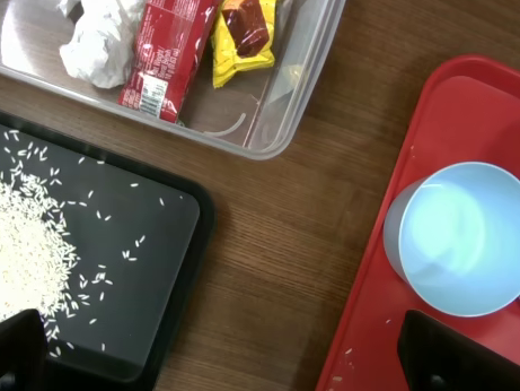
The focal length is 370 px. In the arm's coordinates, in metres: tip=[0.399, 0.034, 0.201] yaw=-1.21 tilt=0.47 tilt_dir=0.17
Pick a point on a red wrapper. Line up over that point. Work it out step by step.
Red wrapper: at (181, 15)
Going straight down, the gripper lands at: (200, 240)
Gap right in the image ≈ -0.017 m
Gap up in the image ≈ 0.160 m
Image right, in the arm's axes = (cos(yaw), sin(yaw)) = (cos(-1.21), sin(-1.21)) = (0.353, -0.936)
Image up, in the arm's axes = (-sin(yaw), cos(yaw)) = (0.936, 0.353)
Move = gap right × image right + gap up × image up = -0.017 × (0.353, -0.936) + 0.160 × (0.936, 0.353) = (0.144, 0.072) m
Target = tip + move = (0.399, 0.034) + (0.144, 0.072) = (0.543, 0.106) m
Distance to move = √(0.144² + 0.072²) = 0.161 m
Already lined up (within 0.02 m)? 0.161 ≥ 0.02, so no
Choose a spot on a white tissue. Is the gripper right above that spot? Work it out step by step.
White tissue: at (97, 55)
Going straight down, the gripper lands at: (200, 240)
Gap right in the image ≈ -0.068 m
Gap up in the image ≈ 0.125 m
Image right, in the arm's axes = (cos(yaw), sin(yaw)) = (cos(-1.21), sin(-1.21)) = (0.353, -0.936)
Image up, in the arm's axes = (-sin(yaw), cos(yaw)) = (0.936, 0.353)
Move = gap right × image right + gap up × image up = -0.068 × (0.353, -0.936) + 0.125 × (0.936, 0.353) = (0.093, 0.108) m
Target = tip + move = (0.399, 0.034) + (0.093, 0.108) = (0.492, 0.142) m
Distance to move = √(0.093² + 0.108²) = 0.143 m
Lined up (within 0.02 m)? 0.143 ≥ 0.02, so no
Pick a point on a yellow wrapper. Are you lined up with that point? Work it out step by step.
Yellow wrapper: at (230, 62)
Going straight down, the gripper lands at: (200, 240)
Gap right in the image ≈ 0.021 m
Gap up in the image ≈ 0.137 m
Image right, in the arm's axes = (cos(yaw), sin(yaw)) = (cos(-1.21), sin(-1.21)) = (0.353, -0.936)
Image up, in the arm's axes = (-sin(yaw), cos(yaw)) = (0.936, 0.353)
Move = gap right × image right + gap up × image up = 0.021 × (0.353, -0.936) + 0.137 × (0.936, 0.353) = (0.136, 0.029) m
Target = tip + move = (0.399, 0.034) + (0.136, 0.029) = (0.535, 0.063) m
Distance to move = √(0.136² + 0.029²) = 0.139 m
Lined up (within 0.02 m)? 0.139 ≥ 0.02, so no
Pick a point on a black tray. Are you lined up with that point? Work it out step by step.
Black tray: at (87, 376)
Going straight down, the gripper lands at: (200, 240)
Gap right in the image ≈ -0.089 m
Gap up in the image ≈ -0.109 m
Image right, in the arm's axes = (cos(yaw), sin(yaw)) = (cos(-1.21), sin(-1.21)) = (0.353, -0.936)
Image up, in the arm's axes = (-sin(yaw), cos(yaw)) = (0.936, 0.353)
Move = gap right × image right + gap up × image up = -0.089 × (0.353, -0.936) + (-0.109) × (0.936, 0.353) = (-0.133, 0.045) m
Target = tip + move = (0.399, 0.034) + (-0.133, 0.045) = (0.266, 0.079) m
Distance to move = √((-0.133)² + 0.045²) = 0.140 m
Lined up (within 0.02 m)? 0.140 ≥ 0.02, so no
